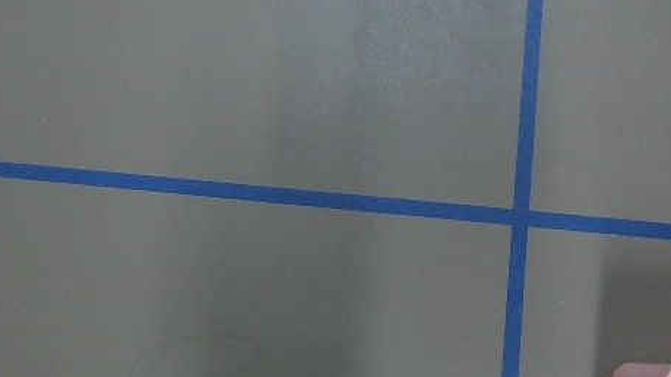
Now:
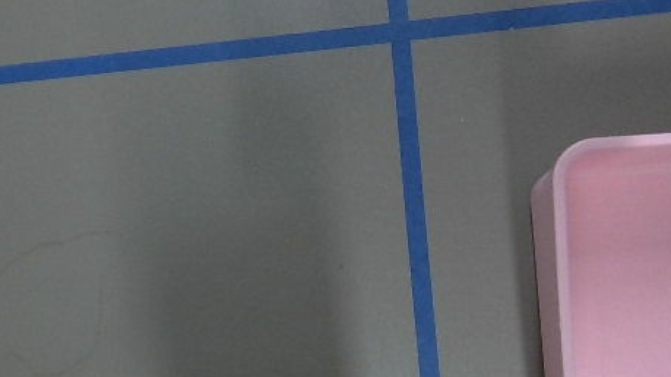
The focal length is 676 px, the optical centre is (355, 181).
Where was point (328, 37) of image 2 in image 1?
[459, 210]
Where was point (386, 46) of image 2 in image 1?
[507, 227]
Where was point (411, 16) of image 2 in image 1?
[531, 207]
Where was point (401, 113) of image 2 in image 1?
[510, 285]
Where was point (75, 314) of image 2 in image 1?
out of view
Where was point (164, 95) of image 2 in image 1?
[314, 231]
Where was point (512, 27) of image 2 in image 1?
[613, 232]
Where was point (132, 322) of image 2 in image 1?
out of view
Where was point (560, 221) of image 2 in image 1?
out of view
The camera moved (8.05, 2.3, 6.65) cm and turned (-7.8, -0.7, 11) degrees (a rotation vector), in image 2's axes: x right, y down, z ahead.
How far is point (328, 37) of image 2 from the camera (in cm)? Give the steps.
Match in image 1: (459, 210)
Lens distortion: small
Corrected for the turn = (459, 210) rotated by (7.8, 0.7, -11) degrees = (463, 97)
Shift in x = 463 - 328 = 135 px
Pixels from centre = 463 - 355 = 108 px
Depth = (focal length * move right - pixels from centre * move ahead) / shift = (676 * 8.05 - 108 * 6.65) / 135 = (5441.8 - 718.2) / 135 = 4723.6 / 135 = 35.0 cm
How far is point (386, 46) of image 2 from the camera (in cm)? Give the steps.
Match in image 1: (507, 227)
Lens distortion: small
Corrected for the turn = (507, 227) rotated by (7.8, 0.7, -11) degrees = (513, 105)
Shift in x = 513 - 386 = 127 px
Pixels from centre = 513 - 355 = 158 px
Depth = (focal length * move right - pixels from centre * move ahead) / shift = (676 * 8.05 - 158 * 6.65) / 127 = (5441.8 - 1050.7) / 127 = 4391.1 / 127 = 34.6 cm
